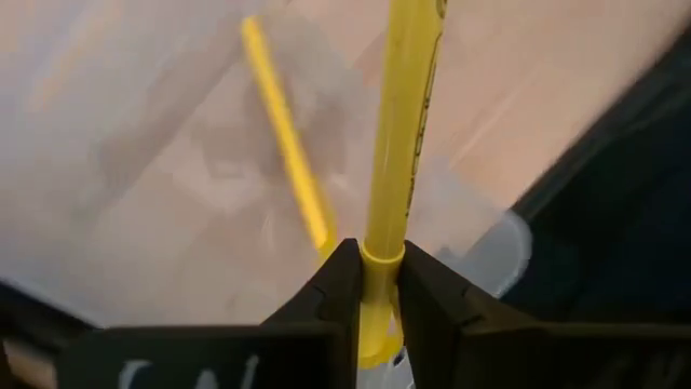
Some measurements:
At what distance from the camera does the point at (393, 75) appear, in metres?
0.070 metres
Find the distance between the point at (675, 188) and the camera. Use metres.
0.271 metres
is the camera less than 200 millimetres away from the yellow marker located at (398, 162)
Yep
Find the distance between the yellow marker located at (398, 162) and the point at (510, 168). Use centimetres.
19.0 centimetres
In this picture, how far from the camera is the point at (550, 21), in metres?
0.213 metres
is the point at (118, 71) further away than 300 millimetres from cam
Nope
